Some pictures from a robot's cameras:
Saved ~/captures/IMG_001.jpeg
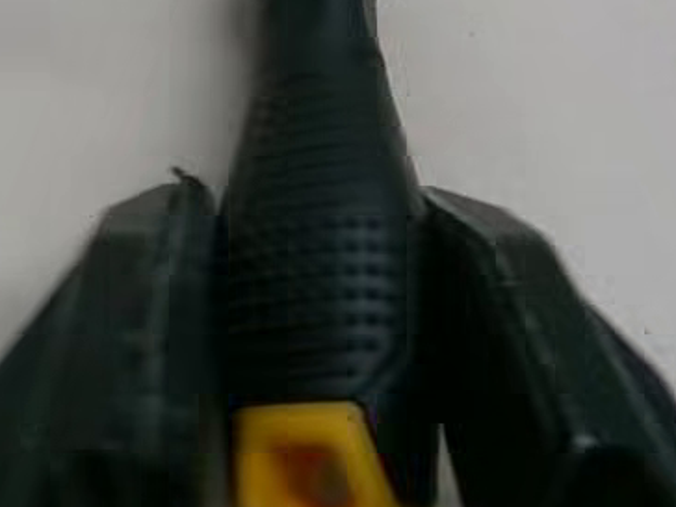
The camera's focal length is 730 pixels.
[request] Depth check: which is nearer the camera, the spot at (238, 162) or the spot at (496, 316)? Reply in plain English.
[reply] The spot at (496, 316) is closest.
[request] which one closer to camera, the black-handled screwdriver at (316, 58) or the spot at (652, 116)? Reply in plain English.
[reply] The black-handled screwdriver at (316, 58) is nearer the lens.
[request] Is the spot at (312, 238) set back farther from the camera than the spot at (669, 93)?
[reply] no
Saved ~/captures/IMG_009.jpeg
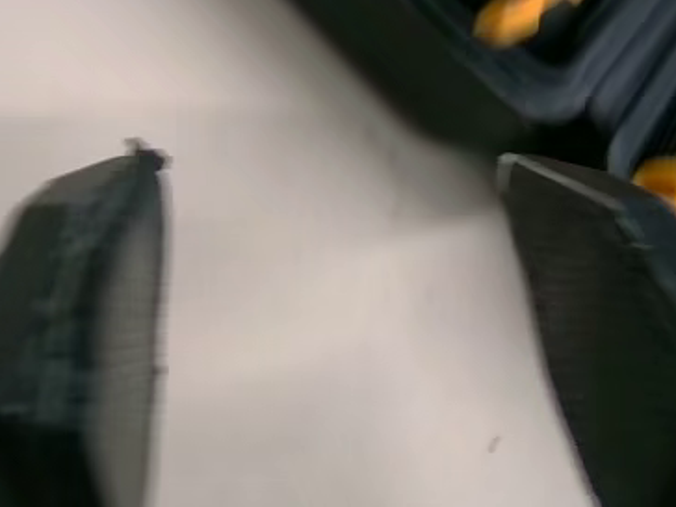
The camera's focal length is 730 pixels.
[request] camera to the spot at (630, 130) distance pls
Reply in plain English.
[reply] Its depth is about 0.152 m.
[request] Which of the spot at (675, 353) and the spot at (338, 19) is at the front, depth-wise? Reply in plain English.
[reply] The spot at (675, 353) is nearer.
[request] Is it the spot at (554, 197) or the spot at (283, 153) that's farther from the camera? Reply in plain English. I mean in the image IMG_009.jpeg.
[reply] The spot at (283, 153) is the farther one.
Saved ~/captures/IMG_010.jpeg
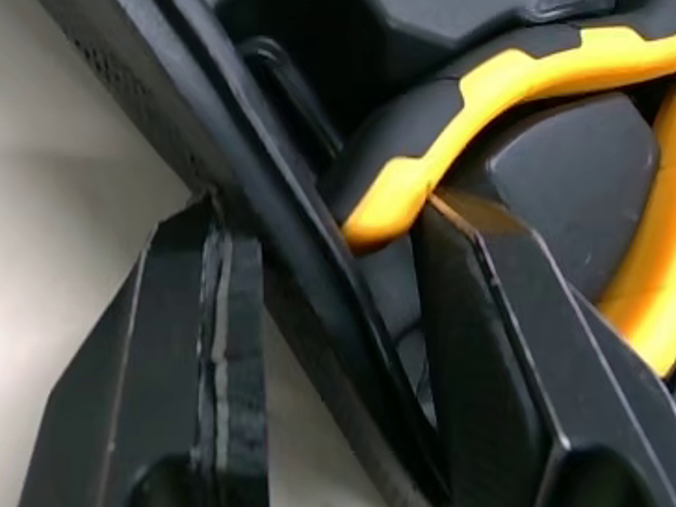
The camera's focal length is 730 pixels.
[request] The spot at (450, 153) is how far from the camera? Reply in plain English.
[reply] 0.095 m, roughly.
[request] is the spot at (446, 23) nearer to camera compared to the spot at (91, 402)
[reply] no
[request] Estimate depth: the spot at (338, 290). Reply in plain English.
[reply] Close to 0.083 m.
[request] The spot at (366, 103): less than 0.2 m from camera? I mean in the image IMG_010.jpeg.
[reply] yes
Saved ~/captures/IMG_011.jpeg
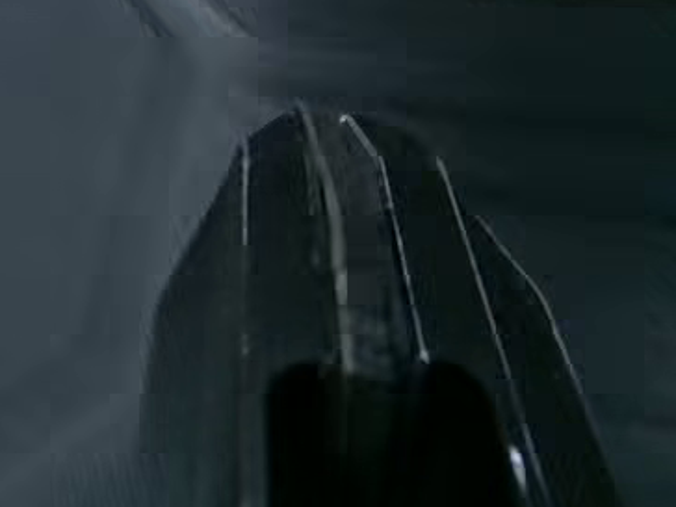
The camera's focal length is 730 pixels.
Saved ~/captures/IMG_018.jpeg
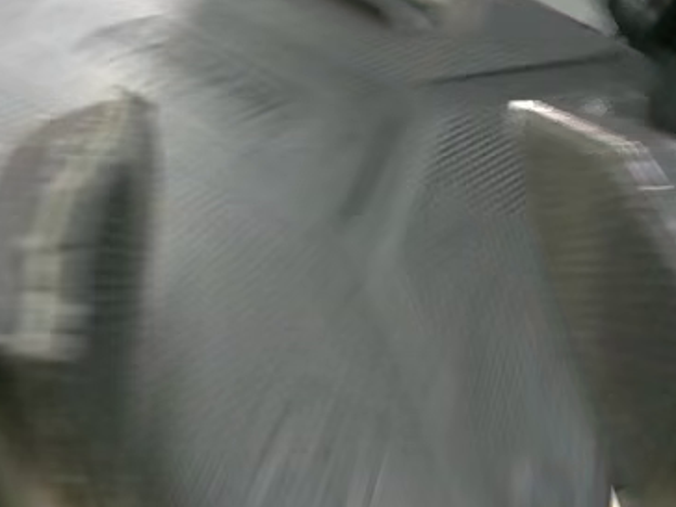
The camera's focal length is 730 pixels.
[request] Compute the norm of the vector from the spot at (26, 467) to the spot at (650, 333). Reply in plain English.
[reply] I'd say 0.058 m.
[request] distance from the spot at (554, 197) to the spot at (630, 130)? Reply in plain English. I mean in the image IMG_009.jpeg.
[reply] Close to 0.076 m.
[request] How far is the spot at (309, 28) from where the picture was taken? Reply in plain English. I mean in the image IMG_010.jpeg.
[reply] Maybe 0.100 m.
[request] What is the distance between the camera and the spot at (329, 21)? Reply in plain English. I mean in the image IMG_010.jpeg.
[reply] The depth is 0.098 m.
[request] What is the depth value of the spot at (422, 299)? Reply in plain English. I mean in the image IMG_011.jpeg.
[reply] Close to 0.063 m.
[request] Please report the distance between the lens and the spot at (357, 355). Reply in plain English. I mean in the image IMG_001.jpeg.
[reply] It's about 0.074 m away.
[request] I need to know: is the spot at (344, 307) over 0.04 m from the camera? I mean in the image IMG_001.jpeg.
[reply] yes
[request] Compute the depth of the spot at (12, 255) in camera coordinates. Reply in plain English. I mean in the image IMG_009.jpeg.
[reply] 0.067 m from the camera.
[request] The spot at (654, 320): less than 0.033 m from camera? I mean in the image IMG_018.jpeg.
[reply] no
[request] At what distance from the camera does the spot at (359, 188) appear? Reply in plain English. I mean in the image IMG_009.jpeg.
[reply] Approximately 0.148 m.
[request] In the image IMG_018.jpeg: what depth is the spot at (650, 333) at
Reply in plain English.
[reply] The depth is 0.071 m.
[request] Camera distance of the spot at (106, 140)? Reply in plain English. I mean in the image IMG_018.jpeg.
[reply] That's 0.074 m.
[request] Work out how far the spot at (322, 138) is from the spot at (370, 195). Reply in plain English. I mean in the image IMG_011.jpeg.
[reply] My estimate is 0.009 m.
